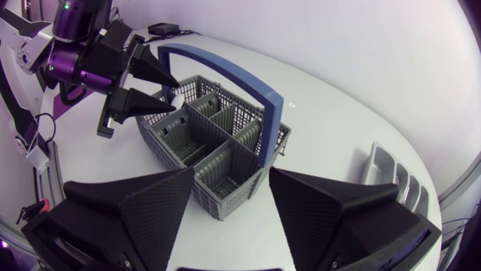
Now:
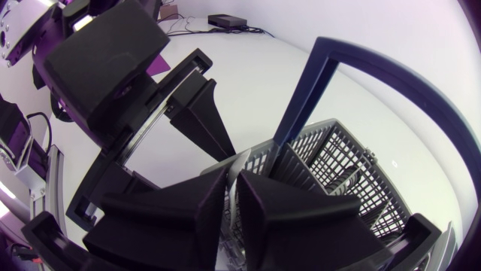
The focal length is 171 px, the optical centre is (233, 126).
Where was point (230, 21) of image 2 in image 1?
[164, 29]
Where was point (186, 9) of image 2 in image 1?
[130, 22]
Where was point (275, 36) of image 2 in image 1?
[202, 34]
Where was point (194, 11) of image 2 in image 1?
[137, 24]
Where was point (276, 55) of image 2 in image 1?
hidden
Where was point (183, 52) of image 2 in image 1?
hidden
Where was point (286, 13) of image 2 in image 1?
[207, 14]
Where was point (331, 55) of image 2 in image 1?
[156, 50]
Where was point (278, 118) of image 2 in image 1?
hidden
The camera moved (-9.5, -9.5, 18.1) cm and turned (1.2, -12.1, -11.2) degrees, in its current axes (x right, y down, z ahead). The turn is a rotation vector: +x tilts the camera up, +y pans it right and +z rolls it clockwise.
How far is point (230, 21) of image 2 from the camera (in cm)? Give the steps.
Same point in image 1: (164, 29)
Lens distortion: too large to triangulate
Depth ≈ 75.6 cm
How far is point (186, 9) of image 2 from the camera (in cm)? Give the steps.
Same point in image 1: (130, 22)
Lens distortion: too large to triangulate
Depth ≈ 142.5 cm
